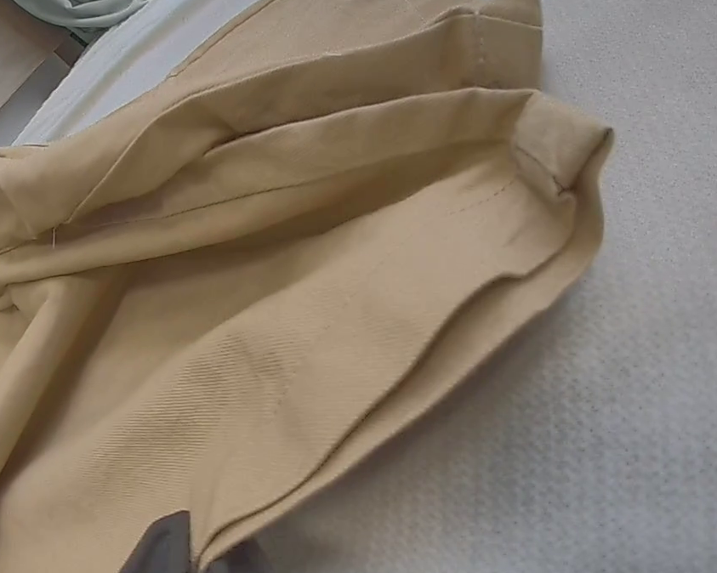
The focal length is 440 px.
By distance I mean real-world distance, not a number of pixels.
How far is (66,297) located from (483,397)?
14.1cm

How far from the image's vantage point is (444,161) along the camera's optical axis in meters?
0.107

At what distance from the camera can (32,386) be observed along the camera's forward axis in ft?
0.406

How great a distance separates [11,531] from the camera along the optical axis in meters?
0.100

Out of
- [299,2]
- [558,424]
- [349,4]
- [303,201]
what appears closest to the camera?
[558,424]

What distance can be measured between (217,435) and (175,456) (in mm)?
13

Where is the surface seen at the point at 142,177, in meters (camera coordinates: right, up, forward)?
(-0.058, 0.031, 0.109)

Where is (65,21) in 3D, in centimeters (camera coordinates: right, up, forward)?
(-74.3, 75.3, 90.2)

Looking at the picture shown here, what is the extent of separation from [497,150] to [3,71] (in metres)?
1.272

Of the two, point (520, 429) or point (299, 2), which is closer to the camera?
point (520, 429)

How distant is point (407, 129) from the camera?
101 mm

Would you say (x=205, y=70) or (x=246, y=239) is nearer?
(x=246, y=239)

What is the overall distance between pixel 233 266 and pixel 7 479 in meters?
0.115

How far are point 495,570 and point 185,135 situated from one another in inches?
4.45

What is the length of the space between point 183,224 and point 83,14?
4.120ft

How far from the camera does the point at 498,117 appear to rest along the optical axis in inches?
4.02

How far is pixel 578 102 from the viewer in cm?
11.0

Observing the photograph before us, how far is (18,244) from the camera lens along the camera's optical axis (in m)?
0.144

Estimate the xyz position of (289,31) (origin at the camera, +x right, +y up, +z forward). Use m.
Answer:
(-0.030, 0.140, 0.222)

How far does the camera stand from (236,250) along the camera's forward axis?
0.133 m

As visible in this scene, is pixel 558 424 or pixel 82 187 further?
pixel 82 187

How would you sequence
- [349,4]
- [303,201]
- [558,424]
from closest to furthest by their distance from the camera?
[558,424]
[303,201]
[349,4]

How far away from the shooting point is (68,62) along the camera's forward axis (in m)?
1.009
